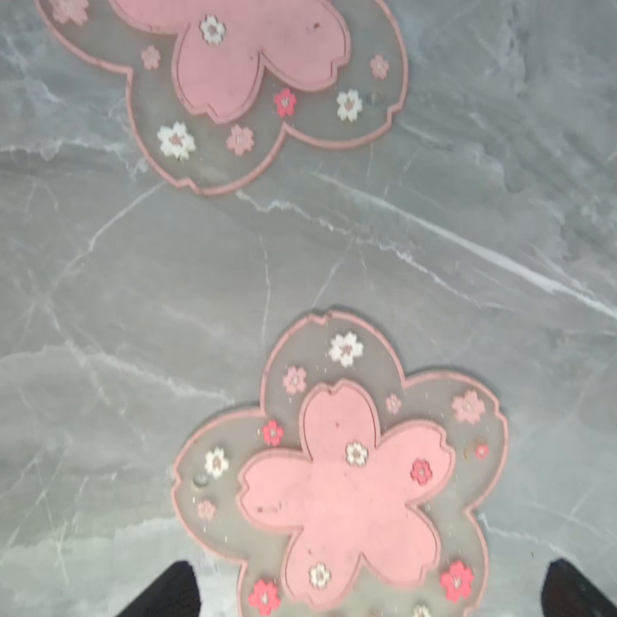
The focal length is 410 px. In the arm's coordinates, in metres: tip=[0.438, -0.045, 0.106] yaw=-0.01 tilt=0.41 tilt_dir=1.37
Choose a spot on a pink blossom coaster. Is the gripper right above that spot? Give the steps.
Pink blossom coaster: at (332, 485)
Going straight down, the gripper lands at: (348, 453)
Gap right in the image ≈ -0.007 m
Gap up in the image ≈ -0.014 m
Image right, in the arm's axes = (cos(yaw), sin(yaw)) = (cos(-0.01), sin(-0.01)) = (1.000, -0.010)
Image up, in the arm's axes = (-sin(yaw), cos(yaw)) = (0.010, 1.000)
Move = gap right × image right + gap up × image up = -0.007 × (1.000, -0.010) + (-0.014) × (0.010, 1.000) = (-0.007, -0.014) m
Goal = tip + move = (0.438, -0.045) + (-0.007, -0.014) = (0.431, -0.059) m
Length of the move = √((-0.007)² + (-0.014)²) = 0.016 m
Lined up (within 0.02 m)? 0.016 < 0.02, so yes
